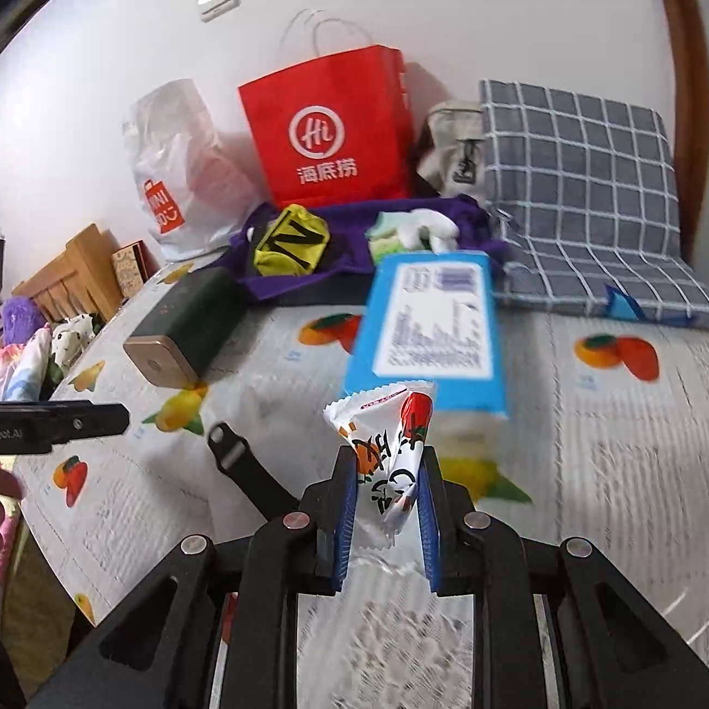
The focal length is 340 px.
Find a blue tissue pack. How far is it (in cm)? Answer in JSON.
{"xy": [435, 332], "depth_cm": 19.8}
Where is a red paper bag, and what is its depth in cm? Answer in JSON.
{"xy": [331, 125], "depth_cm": 37.8}
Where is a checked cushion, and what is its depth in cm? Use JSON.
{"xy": [588, 190], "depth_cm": 30.6}
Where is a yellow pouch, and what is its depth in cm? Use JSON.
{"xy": [293, 245], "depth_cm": 37.1}
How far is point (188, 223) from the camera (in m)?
0.449
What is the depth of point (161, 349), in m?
0.250
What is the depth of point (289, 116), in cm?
37.3
